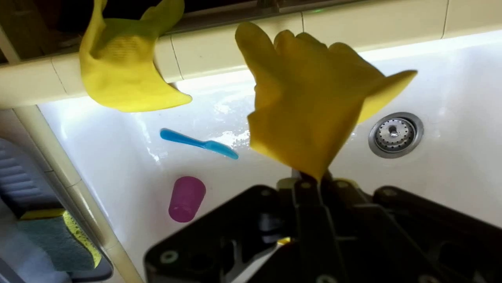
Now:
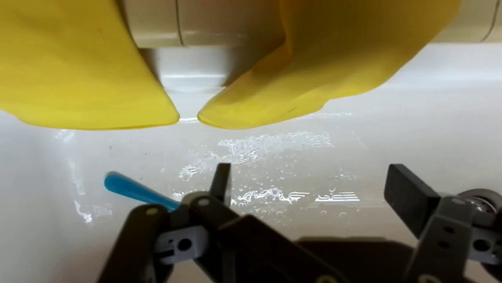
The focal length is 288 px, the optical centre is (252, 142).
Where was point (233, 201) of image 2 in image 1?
[236, 137]
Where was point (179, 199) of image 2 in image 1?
[205, 140]
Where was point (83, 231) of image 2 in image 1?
[154, 163]
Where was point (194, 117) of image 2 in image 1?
[203, 91]
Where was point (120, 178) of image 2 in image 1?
[168, 131]
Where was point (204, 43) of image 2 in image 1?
[191, 78]
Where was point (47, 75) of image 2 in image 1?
[135, 97]
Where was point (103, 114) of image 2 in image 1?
[156, 105]
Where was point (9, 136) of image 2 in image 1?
[109, 116]
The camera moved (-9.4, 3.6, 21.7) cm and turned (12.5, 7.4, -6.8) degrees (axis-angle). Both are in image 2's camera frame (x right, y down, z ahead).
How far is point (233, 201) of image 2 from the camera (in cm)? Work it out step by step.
Same point in image 1: (236, 137)
Lens distortion: small
Corrected for the turn = (236, 137) rotated by (-12.5, -7.4, 6.8) degrees = (194, 197)
Parallax in x = 194 - 233 = -39 px
Pixels from centre = 194 - 252 = -58 px
Depth = (focal length * move right - pixels from centre * move ahead) / parallax = (288 * (-9.4) - (-58) * 21.7) / (-39) = (-2707.2 - (-1258.6)) / (-39) = -1448.6 / (-39) = 37.1 cm
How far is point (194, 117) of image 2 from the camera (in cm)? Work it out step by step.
Same point in image 1: (203, 91)
Lens distortion: small
Corrected for the turn = (203, 91) rotated by (-12.5, -7.4, 6.8) degrees = (168, 146)
Parallax in y = 146 - 117 = 29 px
Pixels from centre = 146 - 142 = 4 px
Depth = (focal length * move down - pixels from centre * move ahead) / parallax = (288 * 3.6 - 4 * 21.7) / 29 = (1036.8 - 86.8) / 29 = 950 / 29 = 32.8 cm
